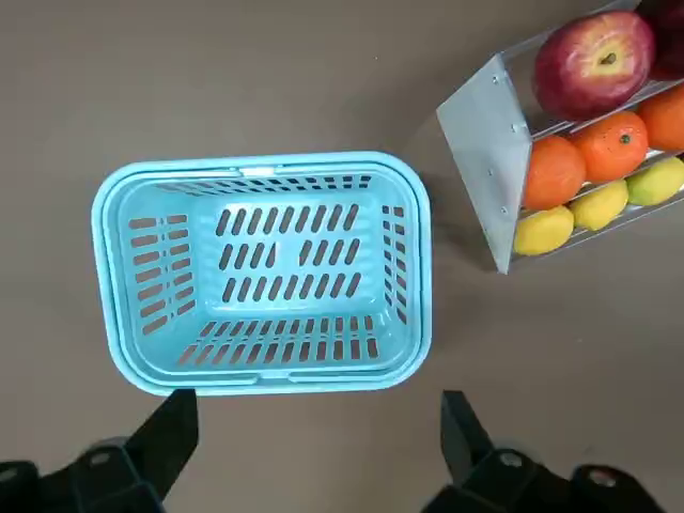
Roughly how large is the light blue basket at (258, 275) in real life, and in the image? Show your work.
True span ≈ 32.0 cm
Edge pixels: (100, 283), (430, 267)
Apparent span = √((430 - 100)² + (283 - 267)²) = 330 px
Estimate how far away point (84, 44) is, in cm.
53.7
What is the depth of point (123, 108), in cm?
54.9
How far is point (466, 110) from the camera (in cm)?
44.5
